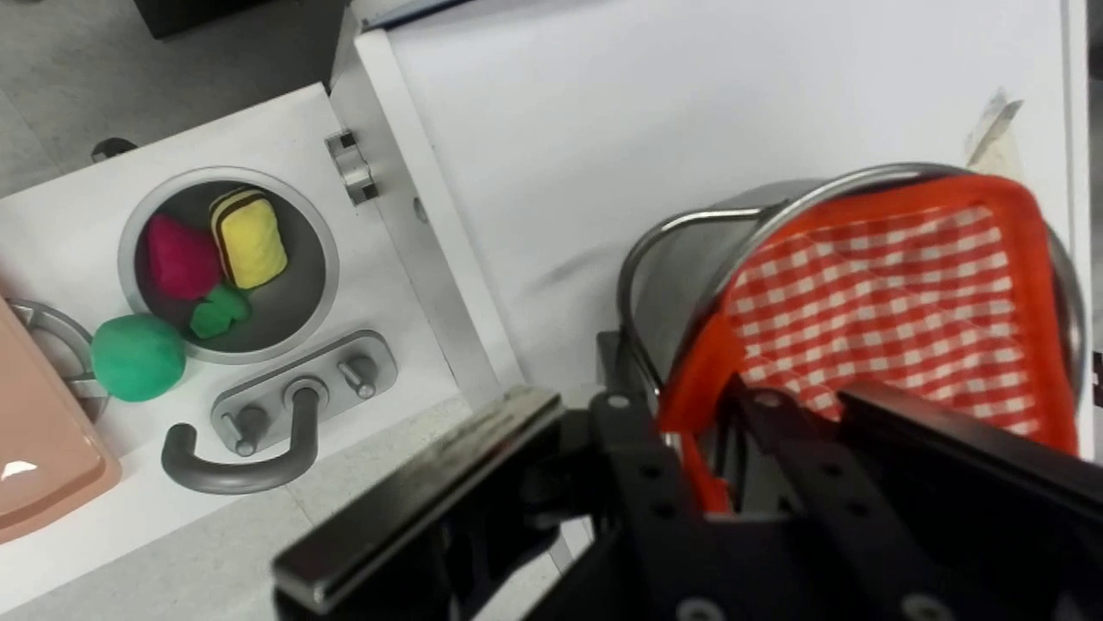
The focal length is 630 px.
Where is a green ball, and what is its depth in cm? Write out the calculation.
Pixel: (135, 341)
Edge pixels: (138, 315), (138, 401)
Size in the image = 401 - 315 = 86 px
Actual size ≈ 6.6 cm
Distance = focal length · actual size / size in the image = 630 · 6.6 / 86 = 48.3 cm
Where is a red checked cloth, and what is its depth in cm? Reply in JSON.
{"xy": [894, 290], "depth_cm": 17.6}
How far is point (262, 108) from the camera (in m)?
0.502
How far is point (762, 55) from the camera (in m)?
0.202
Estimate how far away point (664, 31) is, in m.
0.190
